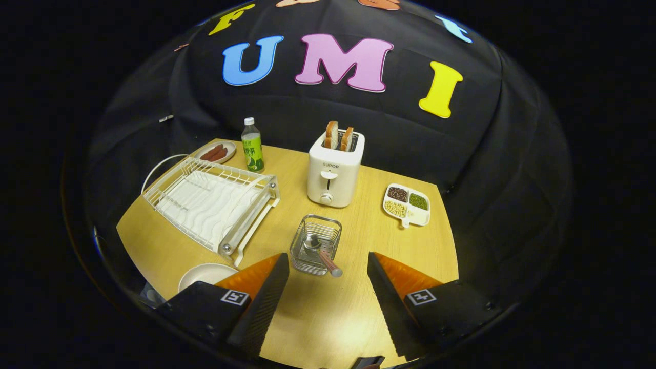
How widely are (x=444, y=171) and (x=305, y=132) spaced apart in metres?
0.708

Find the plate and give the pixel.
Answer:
[202, 275]

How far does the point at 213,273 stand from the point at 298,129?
2.200 ft

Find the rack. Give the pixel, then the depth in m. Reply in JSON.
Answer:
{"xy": [210, 202], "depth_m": 0.397}

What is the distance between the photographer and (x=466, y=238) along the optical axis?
0.628 m

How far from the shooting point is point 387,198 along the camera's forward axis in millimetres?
471

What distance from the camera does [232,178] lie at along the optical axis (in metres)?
0.489

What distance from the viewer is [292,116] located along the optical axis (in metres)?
0.631

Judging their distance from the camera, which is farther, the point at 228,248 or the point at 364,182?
the point at 364,182

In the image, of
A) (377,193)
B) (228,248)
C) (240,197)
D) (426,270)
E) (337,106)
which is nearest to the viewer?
(228,248)

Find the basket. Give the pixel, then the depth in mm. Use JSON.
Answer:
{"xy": [316, 244], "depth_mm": 319}

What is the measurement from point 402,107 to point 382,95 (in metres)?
0.095

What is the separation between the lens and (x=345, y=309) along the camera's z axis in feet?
0.761

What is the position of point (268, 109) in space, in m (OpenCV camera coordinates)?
(-0.281, -0.412, 0.617)

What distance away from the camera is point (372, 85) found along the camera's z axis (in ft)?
1.636

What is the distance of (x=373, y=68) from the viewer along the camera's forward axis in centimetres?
44.4

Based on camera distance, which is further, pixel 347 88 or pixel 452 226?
pixel 452 226

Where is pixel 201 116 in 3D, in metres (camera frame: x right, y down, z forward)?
(-0.768, -0.504, 0.649)

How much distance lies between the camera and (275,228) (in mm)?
373

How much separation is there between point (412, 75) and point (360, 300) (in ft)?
2.637

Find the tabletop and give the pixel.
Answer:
(328, 318)
